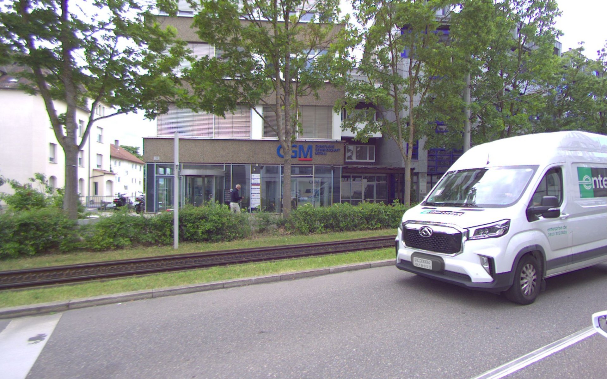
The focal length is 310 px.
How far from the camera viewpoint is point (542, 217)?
4.81m

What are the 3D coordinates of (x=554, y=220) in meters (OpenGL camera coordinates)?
(3.96, -0.44, -4.96)

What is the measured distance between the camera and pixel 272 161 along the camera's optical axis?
18.0 meters

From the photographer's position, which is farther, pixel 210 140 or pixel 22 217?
pixel 210 140

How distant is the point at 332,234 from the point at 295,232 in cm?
133

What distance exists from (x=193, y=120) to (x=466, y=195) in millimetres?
15270

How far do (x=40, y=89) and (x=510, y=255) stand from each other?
11.0m

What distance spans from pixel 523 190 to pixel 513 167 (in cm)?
53

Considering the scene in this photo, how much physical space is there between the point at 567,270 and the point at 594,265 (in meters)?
1.19

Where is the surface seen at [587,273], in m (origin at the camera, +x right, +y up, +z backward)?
(5.49, -1.53, -6.06)

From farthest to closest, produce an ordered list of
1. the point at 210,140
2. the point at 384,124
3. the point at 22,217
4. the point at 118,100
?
the point at 210,140
the point at 384,124
the point at 118,100
the point at 22,217

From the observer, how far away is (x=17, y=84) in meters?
8.71

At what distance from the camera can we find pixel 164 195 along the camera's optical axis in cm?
1909

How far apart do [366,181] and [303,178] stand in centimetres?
923

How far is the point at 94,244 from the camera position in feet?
26.2

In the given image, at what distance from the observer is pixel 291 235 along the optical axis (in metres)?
10.5

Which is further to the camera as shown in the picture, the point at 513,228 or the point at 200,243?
the point at 200,243

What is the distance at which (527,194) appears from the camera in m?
5.69

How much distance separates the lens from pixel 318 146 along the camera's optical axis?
1809 cm

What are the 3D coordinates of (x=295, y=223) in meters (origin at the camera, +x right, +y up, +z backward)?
(-0.36, -1.08, -11.19)

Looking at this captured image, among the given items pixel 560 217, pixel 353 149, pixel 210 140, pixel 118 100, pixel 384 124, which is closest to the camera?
pixel 560 217

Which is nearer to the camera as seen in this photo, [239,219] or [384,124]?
[239,219]

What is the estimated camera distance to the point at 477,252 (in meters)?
4.58
